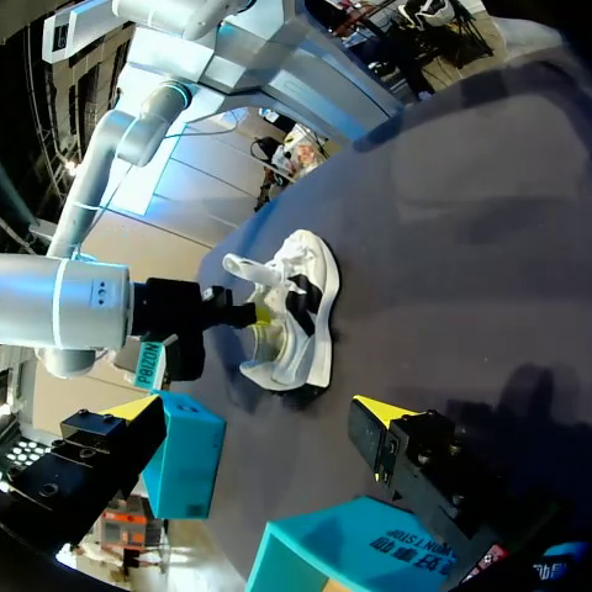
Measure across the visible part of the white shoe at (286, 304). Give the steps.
Actual span ≈ 20.6 cm
Endpoints: (278, 252), (299, 386)
Span in the image = √((299 - 278)² + (386 - 252)²) = 136 px
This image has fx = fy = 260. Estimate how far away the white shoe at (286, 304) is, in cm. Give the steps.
Depth = focal length · actual span / span in the image = 260 · 20.6 / 136 = 39.4 cm
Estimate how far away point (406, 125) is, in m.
0.339
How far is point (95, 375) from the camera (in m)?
2.128
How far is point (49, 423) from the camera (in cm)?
182.9
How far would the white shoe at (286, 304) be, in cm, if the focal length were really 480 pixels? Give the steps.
Depth = focal length · actual span / span in the image = 480 · 20.6 / 136 = 72.7 cm
